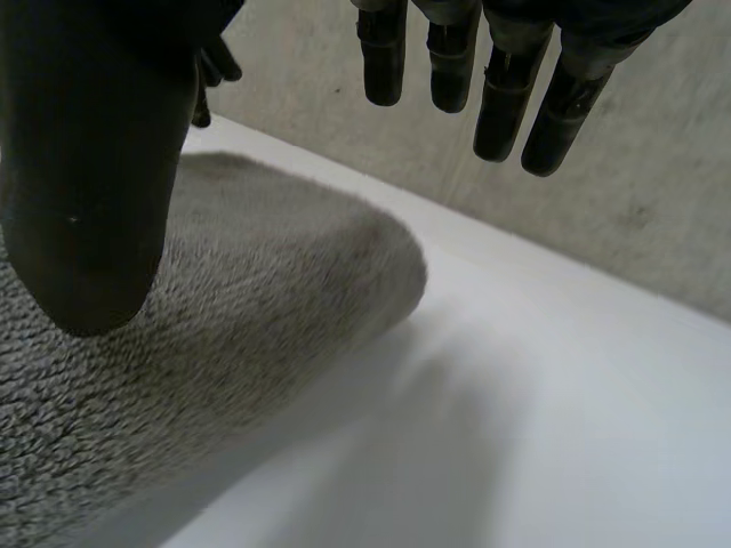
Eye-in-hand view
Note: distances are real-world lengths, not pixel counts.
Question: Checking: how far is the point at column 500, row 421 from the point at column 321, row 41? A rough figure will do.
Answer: 0.57 meters

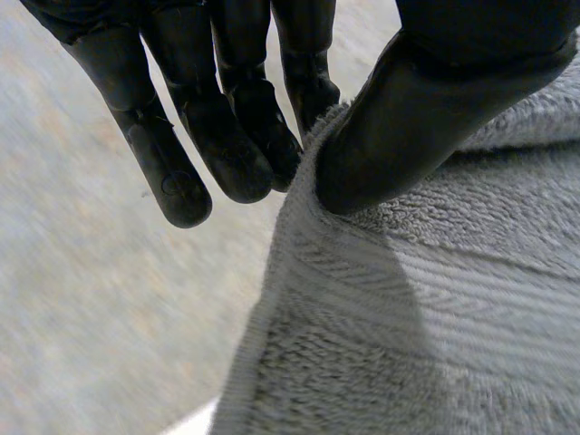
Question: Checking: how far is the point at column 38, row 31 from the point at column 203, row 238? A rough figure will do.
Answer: 0.34 meters

